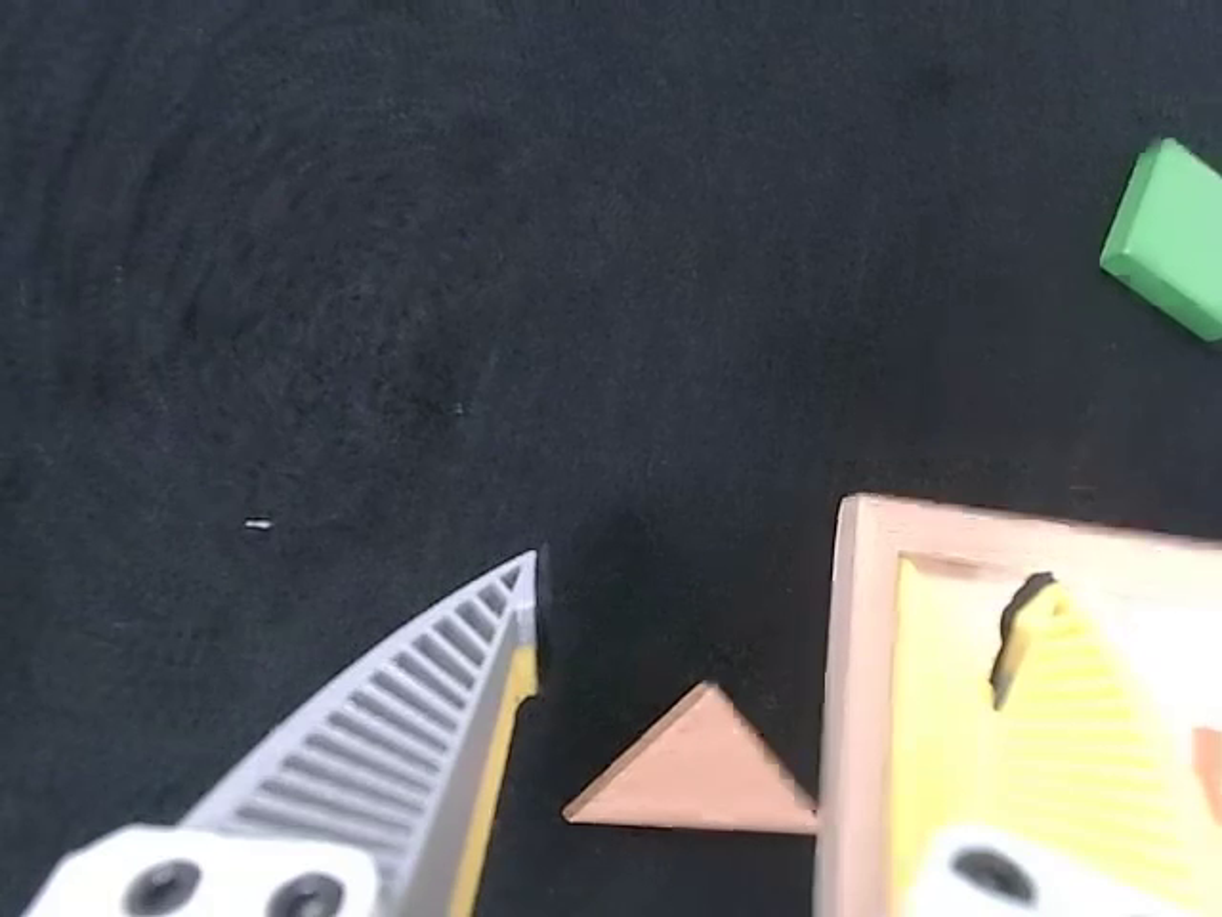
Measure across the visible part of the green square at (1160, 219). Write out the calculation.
True size ≈ 4.0 cm
Edge pixels: (1160, 140), (1160, 310)
Apparent size = 310 - 140 = 170 px
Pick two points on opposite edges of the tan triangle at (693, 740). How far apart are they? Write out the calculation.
True size ≈ 2.5 cm
Edge pixels: (689, 827), (696, 686)
Apparent size = √((696 - 689)² + (827 - 686)²) = 141 px
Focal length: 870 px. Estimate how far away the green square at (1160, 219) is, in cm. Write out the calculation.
Distance from the camera = focal length × true size / apparent size = 870 × 4.0 / 170 = 20.5 cm
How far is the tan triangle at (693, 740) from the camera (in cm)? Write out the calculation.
Distance from the camera = focal length × true size / apparent size = 870 × 2.5 / 141 = 15.4 cm
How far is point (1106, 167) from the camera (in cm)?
20.7
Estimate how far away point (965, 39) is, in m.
0.204
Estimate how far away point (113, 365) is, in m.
0.152
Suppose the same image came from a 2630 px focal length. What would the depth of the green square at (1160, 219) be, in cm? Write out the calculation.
Distance from the camera = focal length × true size / apparent size = 2630 × 4.0 / 170 = 61.9 cm
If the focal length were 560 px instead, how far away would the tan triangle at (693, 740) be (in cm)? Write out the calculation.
Distance from the camera = focal length × true size / apparent size = 560 × 2.5 / 141 = 9.9 cm
